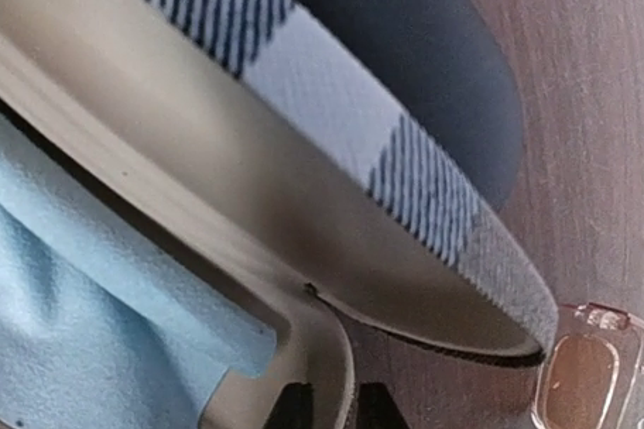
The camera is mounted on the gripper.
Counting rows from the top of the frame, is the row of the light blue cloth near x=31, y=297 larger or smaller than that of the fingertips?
smaller

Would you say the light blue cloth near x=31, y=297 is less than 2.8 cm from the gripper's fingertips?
no

